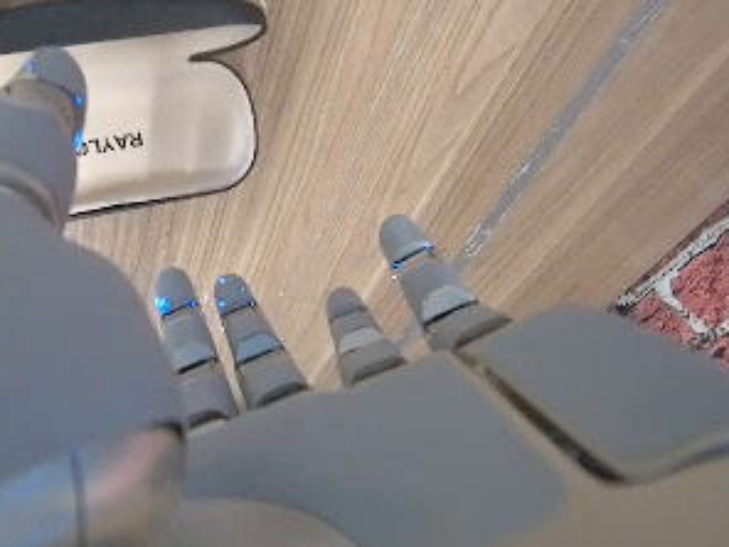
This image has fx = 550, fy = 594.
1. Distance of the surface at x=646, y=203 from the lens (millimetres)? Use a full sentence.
The depth of the surface at x=646, y=203 is 559mm.
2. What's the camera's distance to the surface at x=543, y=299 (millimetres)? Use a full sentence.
The surface at x=543, y=299 is at a depth of 630mm.
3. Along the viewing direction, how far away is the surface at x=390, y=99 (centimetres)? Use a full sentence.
The surface at x=390, y=99 appears at a camera distance of 33.7cm.
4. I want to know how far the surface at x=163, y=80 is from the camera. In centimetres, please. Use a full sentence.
In camera coordinates, the surface at x=163, y=80 has a depth of 24.4cm.
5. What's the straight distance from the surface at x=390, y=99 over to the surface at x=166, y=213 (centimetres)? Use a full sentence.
Going straight from the surface at x=390, y=99 to the surface at x=166, y=213 covers 14.8cm.
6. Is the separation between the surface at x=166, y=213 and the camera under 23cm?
Nope
